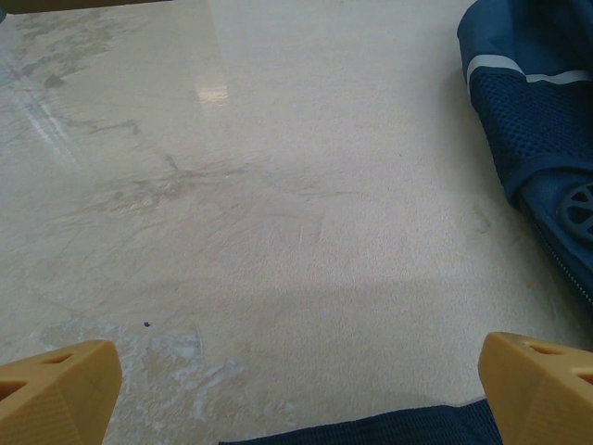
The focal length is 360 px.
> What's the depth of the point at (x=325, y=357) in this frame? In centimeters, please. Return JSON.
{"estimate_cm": 14.7}
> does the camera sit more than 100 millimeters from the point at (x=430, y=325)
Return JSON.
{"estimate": true}
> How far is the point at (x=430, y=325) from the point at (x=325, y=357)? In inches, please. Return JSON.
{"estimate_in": 1.8}
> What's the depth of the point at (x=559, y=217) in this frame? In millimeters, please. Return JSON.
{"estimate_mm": 145}
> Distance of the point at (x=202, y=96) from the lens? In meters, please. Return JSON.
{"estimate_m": 0.258}
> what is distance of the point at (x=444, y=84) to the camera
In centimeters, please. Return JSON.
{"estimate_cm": 24.9}
